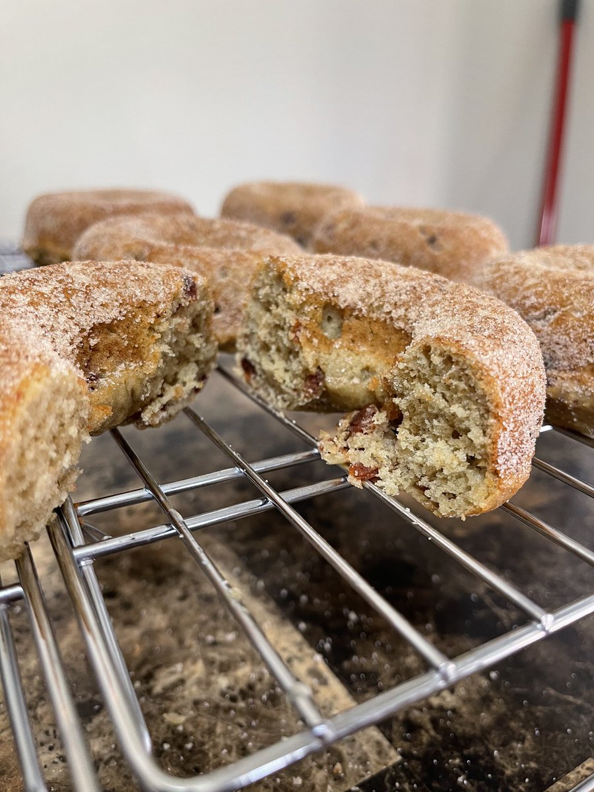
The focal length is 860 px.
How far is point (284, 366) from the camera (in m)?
0.200
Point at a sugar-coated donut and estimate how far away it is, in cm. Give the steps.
Pixel: (399, 375)
Edge pixels: (252, 285), (532, 454)
Size in pixels = √((532 − 252)² + (454 − 285)²) = 327 px
Real size ≈ 6.8 cm
Distance = focal length × real size / size in pixels = 860 × 6.8 / 327 = 17.9 cm
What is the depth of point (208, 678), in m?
0.200
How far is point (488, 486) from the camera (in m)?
0.163
